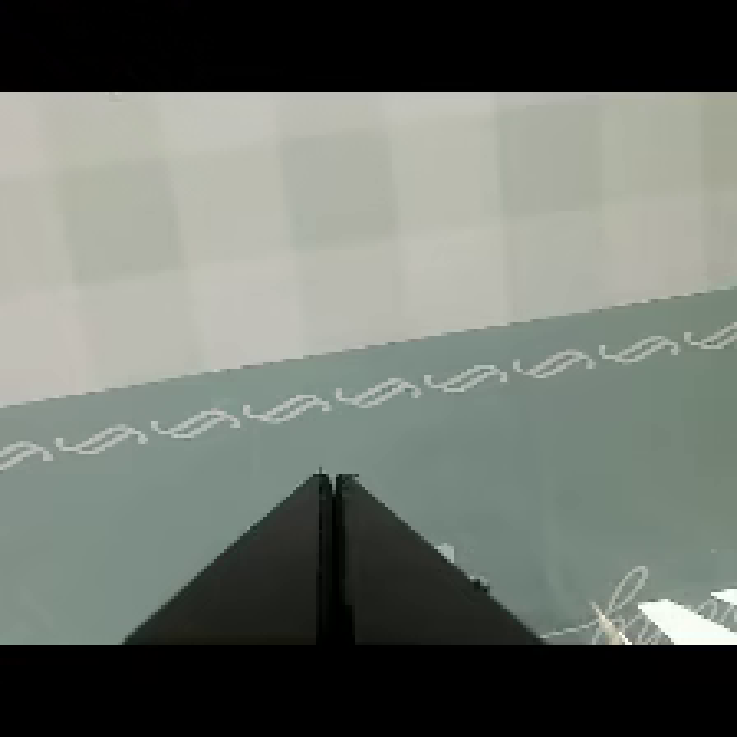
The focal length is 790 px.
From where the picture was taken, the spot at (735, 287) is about 312 millimetres away.
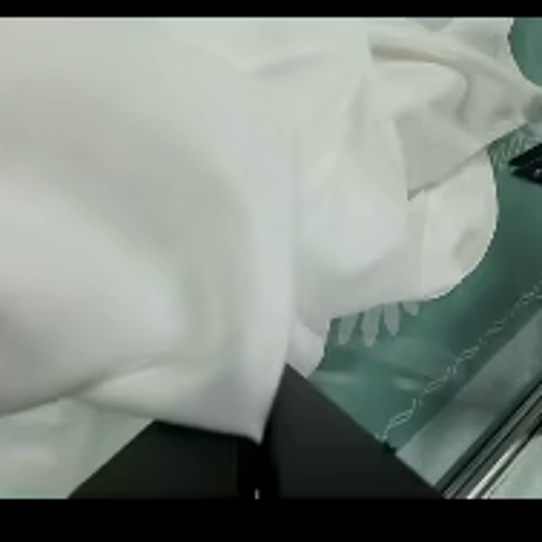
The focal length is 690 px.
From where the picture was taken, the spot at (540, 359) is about 502 millimetres away.
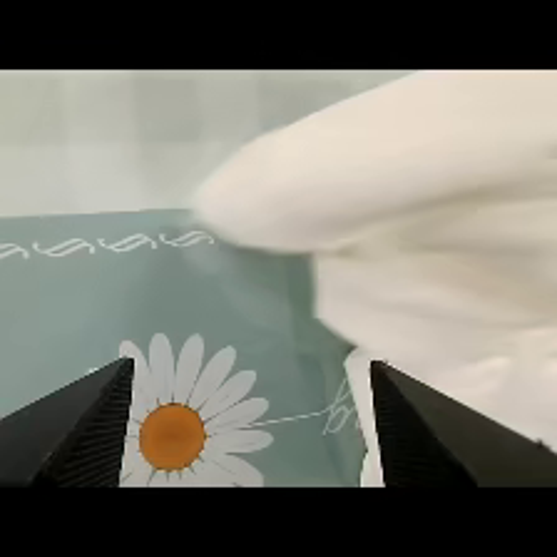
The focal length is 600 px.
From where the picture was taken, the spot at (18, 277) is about 322 millimetres away.
